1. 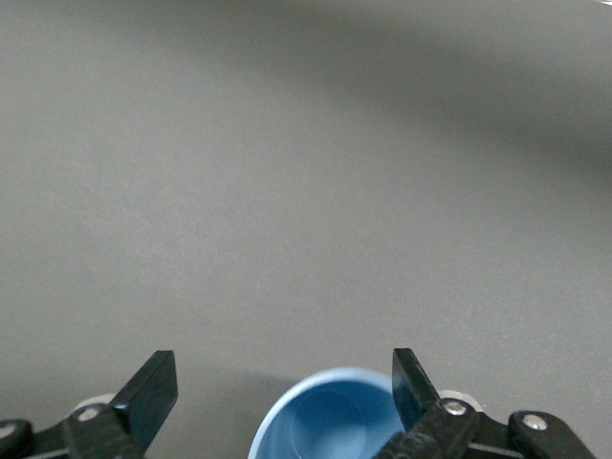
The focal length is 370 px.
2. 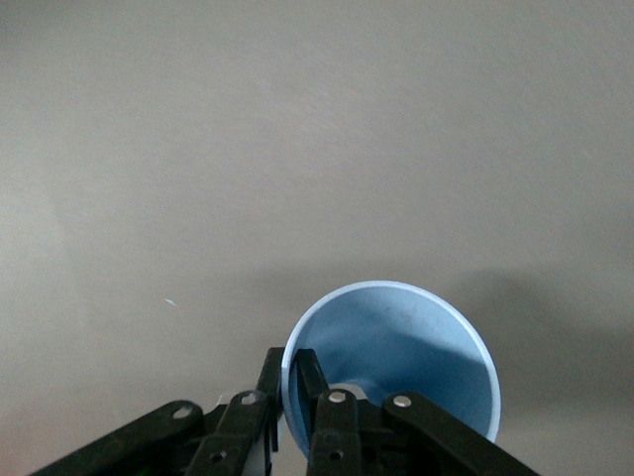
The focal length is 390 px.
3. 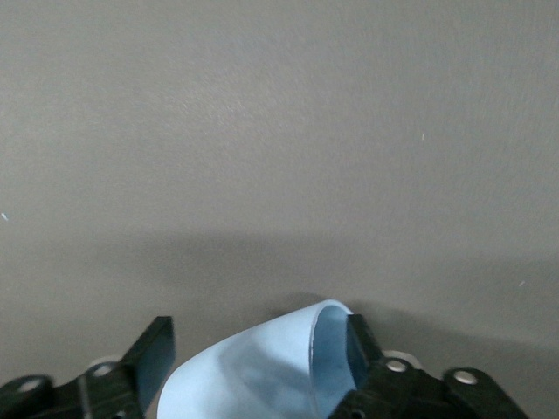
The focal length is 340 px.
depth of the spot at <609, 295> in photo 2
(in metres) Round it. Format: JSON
{"value_m": 0.20}
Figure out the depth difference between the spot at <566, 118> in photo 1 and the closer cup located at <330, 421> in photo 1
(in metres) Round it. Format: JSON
{"value_m": 0.09}
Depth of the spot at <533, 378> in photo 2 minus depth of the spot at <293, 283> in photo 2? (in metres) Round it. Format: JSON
{"value_m": -0.06}
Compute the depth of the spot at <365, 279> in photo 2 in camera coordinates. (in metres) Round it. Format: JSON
{"value_m": 0.26}
